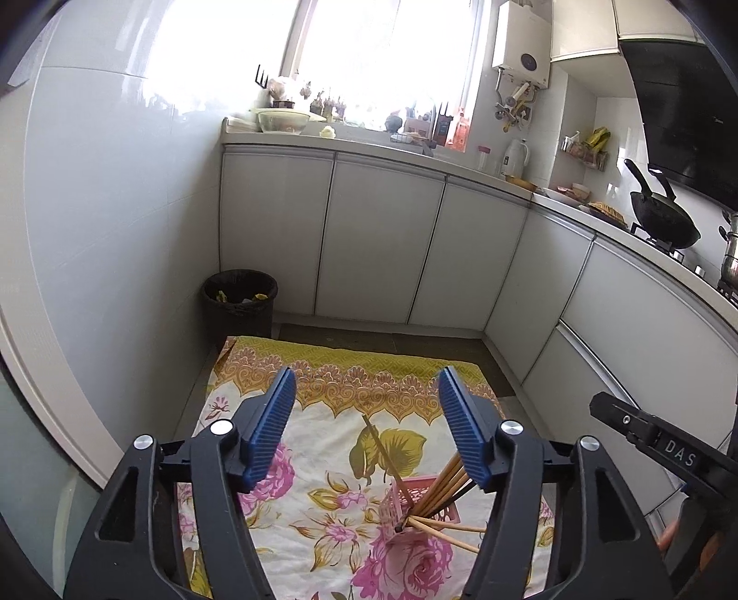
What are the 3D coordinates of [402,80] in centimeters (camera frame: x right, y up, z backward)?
(18.6, 123.6, -122.5)

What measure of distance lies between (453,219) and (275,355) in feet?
2.626

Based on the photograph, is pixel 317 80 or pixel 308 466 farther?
pixel 317 80

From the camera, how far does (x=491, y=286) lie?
1.190 metres

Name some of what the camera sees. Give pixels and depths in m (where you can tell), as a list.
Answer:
- floral cloth (323, 416): 0.479 m
- black waste bin (240, 300)
- pink slotted holder (401, 503): 0.299 m

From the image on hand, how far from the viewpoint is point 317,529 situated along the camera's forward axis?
29.9 centimetres

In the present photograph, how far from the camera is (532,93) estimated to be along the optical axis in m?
1.123

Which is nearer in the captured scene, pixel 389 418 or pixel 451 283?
pixel 389 418

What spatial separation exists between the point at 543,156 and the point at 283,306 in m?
1.545

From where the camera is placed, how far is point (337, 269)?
106.6cm

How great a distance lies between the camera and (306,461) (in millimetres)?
394

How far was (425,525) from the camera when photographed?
24.7 cm

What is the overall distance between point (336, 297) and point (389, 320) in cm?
25.9

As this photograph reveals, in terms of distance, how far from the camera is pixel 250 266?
1015mm

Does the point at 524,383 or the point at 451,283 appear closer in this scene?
the point at 524,383

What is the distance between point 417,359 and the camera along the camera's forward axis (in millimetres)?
658

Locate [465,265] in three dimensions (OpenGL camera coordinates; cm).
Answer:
(39.5, 15.2, -112.1)

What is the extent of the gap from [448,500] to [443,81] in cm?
181.6
